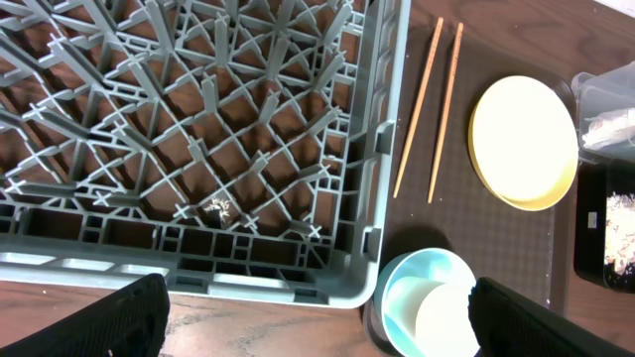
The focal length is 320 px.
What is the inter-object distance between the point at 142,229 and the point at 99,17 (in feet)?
0.638

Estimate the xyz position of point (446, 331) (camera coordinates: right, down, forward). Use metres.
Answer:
(0.116, 0.140, 0.294)

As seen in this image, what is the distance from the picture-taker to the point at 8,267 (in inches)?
8.10

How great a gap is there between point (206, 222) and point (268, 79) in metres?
0.165

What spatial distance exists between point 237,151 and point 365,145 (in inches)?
5.29

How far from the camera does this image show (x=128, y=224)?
0.304 meters

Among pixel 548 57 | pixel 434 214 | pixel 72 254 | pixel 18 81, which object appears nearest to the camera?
pixel 72 254

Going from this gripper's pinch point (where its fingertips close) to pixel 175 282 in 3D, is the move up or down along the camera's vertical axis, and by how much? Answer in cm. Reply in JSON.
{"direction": "down", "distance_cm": 4.4}

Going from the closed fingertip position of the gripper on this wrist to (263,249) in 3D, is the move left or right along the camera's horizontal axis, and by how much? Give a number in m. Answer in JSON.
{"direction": "left", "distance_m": 0.058}

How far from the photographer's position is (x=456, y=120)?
16.78 inches

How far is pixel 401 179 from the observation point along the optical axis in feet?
1.297

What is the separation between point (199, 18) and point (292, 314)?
0.332m

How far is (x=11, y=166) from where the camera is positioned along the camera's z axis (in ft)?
0.945

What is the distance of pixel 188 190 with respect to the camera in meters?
0.327

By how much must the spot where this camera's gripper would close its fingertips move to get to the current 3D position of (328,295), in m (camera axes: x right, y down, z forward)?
(0.008, 0.063, 0.174)

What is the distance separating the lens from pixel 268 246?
33.6 cm

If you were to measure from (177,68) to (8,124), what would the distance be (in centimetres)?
14.9

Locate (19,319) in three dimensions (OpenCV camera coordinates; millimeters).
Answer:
(-265, 124, 282)

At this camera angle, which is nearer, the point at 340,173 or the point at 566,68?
the point at 340,173

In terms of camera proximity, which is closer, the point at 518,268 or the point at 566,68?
the point at 518,268

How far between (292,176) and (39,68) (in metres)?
0.255

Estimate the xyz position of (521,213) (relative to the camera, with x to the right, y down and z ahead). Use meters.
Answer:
(0.280, 0.048, 0.445)

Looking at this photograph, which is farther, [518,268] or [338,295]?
[518,268]

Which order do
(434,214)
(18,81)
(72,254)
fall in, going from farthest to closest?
1. (434,214)
2. (18,81)
3. (72,254)

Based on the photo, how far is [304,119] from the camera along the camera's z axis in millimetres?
361

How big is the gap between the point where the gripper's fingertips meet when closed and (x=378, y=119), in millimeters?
242

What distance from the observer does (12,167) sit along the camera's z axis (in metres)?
0.288
